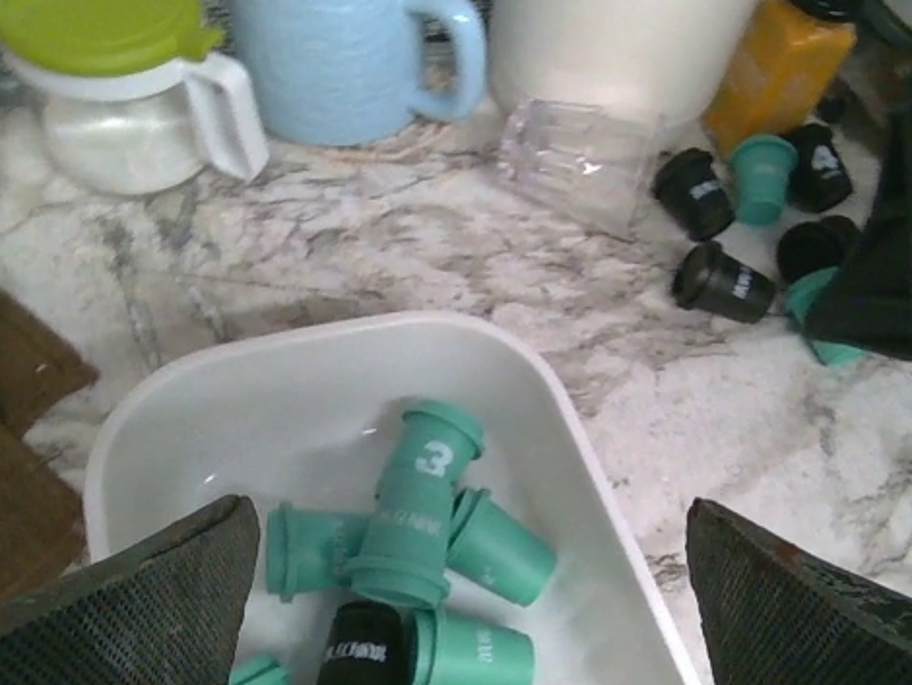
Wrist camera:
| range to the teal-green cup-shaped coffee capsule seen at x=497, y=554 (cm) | 27.6 |
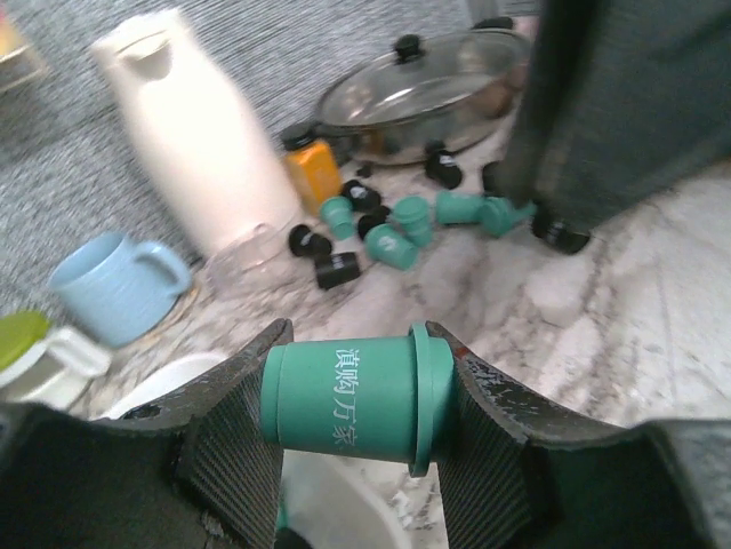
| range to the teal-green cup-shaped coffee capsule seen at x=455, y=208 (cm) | 42.1 |
